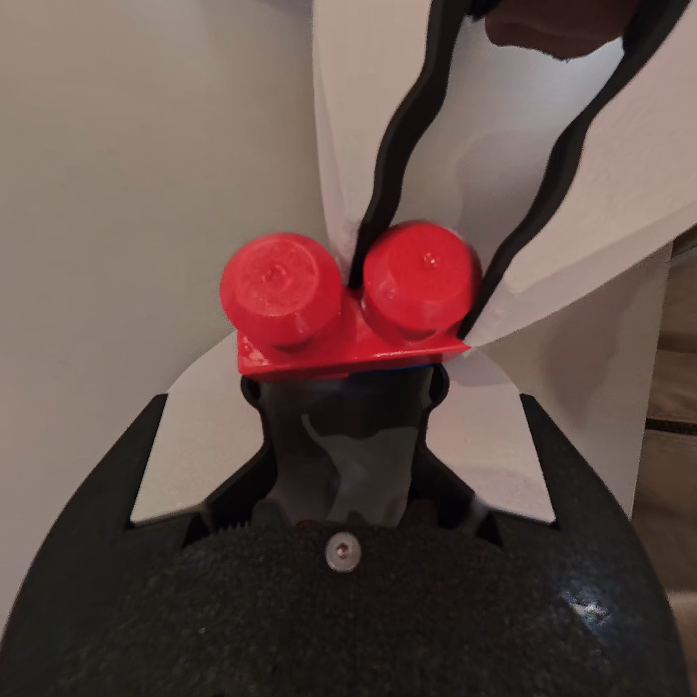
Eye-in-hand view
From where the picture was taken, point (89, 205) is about 15.2 centimetres away.
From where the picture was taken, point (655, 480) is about 18.1 centimetres away.
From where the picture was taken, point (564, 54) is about 9.8 centimetres away.
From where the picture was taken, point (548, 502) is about 6.0 centimetres away.
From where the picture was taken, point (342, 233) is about 6.6 centimetres away.
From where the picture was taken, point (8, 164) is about 15.4 centimetres away.
